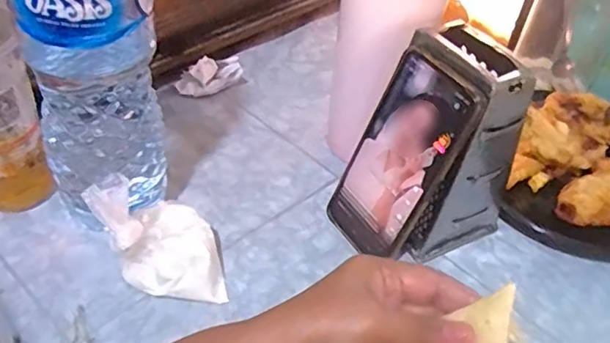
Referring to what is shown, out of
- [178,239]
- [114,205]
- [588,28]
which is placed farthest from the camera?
[588,28]

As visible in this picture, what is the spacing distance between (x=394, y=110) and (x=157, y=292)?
0.224 metres

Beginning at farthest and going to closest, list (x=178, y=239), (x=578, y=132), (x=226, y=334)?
(x=578, y=132) > (x=178, y=239) > (x=226, y=334)

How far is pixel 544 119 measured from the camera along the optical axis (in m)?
0.548

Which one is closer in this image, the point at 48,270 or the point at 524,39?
the point at 48,270

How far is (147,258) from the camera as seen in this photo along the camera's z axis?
0.423m

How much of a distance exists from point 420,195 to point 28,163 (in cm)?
30.1

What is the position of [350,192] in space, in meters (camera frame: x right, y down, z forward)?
(0.038, 0.018, 0.478)

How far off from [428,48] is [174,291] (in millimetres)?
258

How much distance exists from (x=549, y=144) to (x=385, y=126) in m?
0.189

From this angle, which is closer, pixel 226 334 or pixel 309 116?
pixel 226 334

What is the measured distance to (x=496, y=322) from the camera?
30.1 cm

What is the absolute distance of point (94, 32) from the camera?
341 mm

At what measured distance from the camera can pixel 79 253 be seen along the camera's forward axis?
1.492 ft

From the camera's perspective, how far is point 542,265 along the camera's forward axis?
0.477 metres

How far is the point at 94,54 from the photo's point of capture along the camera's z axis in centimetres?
38.4

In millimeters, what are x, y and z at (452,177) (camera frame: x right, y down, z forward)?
(108, 5, 418)

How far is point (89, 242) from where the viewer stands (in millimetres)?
463

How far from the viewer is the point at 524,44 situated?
652 mm

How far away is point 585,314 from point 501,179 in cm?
12.3

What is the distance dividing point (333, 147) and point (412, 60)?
16.5 cm

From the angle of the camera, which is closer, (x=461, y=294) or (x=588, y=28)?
(x=461, y=294)

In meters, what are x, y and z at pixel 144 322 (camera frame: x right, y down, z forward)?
(-0.117, 0.110, 0.414)
